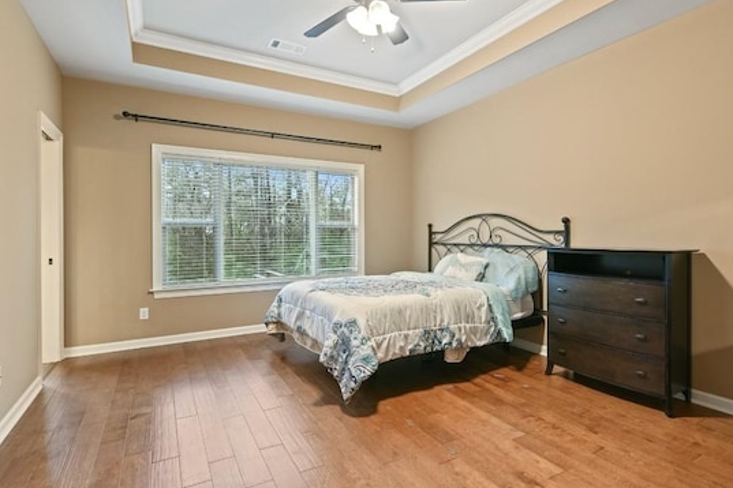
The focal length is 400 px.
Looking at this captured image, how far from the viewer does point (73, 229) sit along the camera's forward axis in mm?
3940

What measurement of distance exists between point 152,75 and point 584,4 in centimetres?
375

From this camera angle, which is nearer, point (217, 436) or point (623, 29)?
point (217, 436)

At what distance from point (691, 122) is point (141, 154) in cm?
480

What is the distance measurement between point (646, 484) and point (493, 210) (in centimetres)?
295

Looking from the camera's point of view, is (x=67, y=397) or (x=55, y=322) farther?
(x=55, y=322)

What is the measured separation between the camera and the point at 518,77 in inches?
152

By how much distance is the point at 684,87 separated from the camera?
2.74m

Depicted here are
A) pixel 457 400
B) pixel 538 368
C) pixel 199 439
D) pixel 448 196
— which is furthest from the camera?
pixel 448 196

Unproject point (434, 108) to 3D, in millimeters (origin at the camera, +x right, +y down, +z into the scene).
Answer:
(838, -1651, 4834)

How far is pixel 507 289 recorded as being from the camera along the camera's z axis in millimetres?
3629

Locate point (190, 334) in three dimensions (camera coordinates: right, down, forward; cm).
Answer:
(-190, 98, 444)

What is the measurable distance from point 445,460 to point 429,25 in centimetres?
329

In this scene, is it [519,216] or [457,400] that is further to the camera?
[519,216]

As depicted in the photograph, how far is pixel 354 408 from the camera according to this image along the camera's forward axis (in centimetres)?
272

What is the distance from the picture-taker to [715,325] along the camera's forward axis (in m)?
2.59

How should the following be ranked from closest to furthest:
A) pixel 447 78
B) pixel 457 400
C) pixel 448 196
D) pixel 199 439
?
1. pixel 199 439
2. pixel 457 400
3. pixel 447 78
4. pixel 448 196

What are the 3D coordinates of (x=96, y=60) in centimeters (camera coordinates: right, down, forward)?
(-235, -160, 358)

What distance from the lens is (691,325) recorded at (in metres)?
2.70

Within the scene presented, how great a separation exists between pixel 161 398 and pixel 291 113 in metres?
3.41

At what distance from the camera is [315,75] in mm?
4376

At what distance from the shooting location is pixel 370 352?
270cm

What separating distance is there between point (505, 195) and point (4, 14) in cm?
412
